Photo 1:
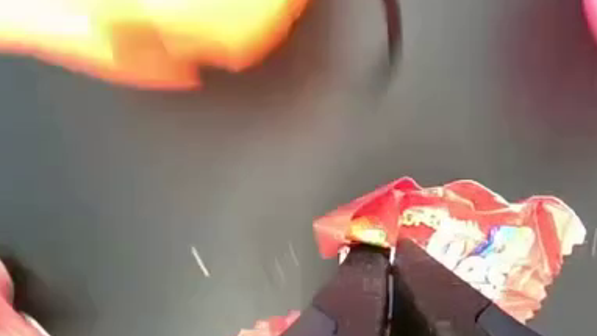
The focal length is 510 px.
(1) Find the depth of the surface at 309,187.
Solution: About 10 inches.
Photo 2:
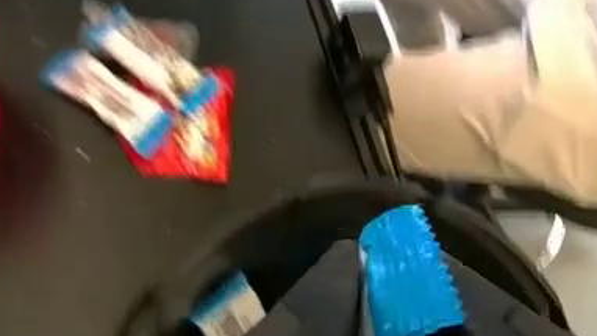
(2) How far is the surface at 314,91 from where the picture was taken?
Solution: About 15 inches.
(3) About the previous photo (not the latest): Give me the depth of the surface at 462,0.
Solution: About 10 inches.
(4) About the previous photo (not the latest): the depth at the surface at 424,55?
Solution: About 10 inches.
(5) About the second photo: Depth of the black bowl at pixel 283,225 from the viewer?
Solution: About 8 inches.
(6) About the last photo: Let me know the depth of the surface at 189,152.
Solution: About 13 inches.
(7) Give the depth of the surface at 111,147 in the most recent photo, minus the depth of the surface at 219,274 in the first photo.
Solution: 3 inches.
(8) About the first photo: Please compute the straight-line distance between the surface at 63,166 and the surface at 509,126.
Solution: About 9 inches.
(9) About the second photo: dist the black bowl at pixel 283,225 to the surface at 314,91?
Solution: About 8 inches.
